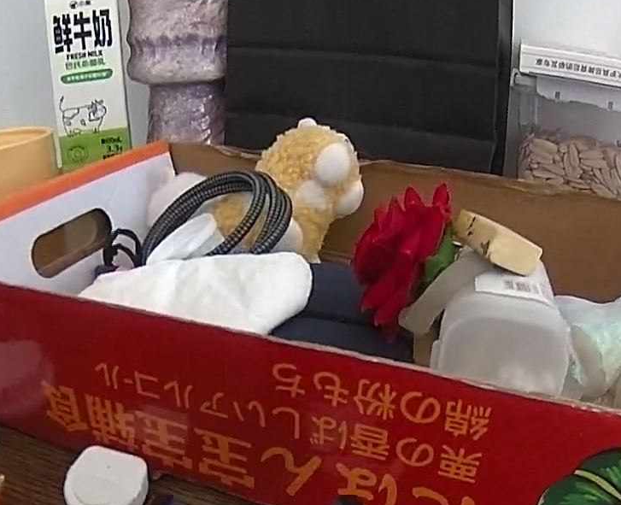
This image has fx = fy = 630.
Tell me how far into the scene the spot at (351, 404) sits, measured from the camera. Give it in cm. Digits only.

16.3

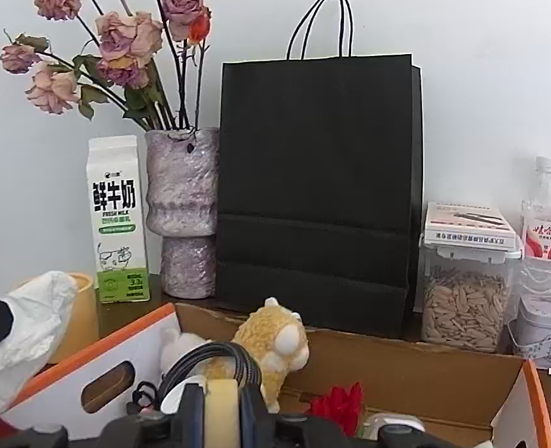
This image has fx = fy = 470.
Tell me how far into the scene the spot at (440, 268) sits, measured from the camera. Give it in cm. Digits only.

52.0

